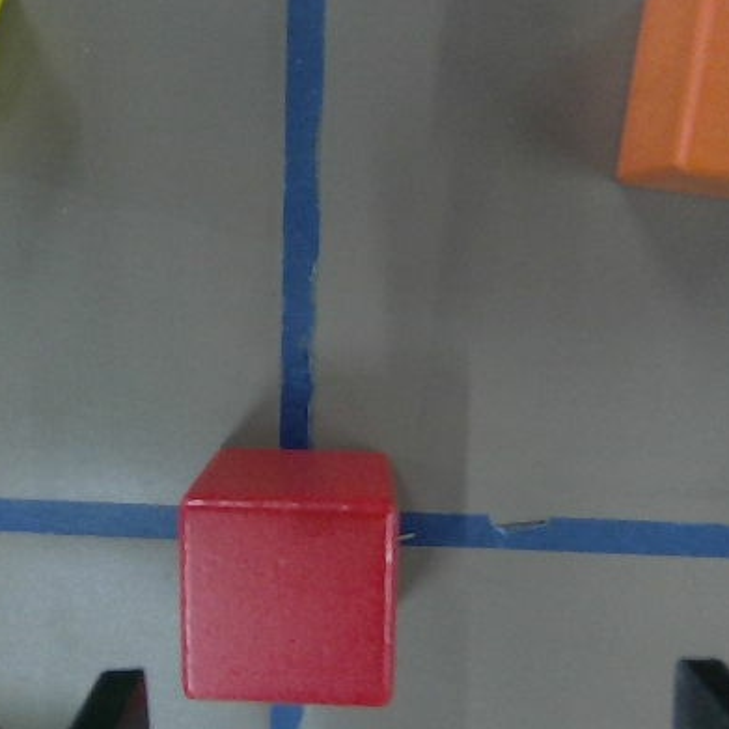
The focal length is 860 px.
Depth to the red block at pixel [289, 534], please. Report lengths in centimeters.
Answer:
About 19.4 centimetres.
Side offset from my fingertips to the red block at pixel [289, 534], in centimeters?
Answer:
2.4 centimetres to the left to line up with the red block at pixel [289, 534].
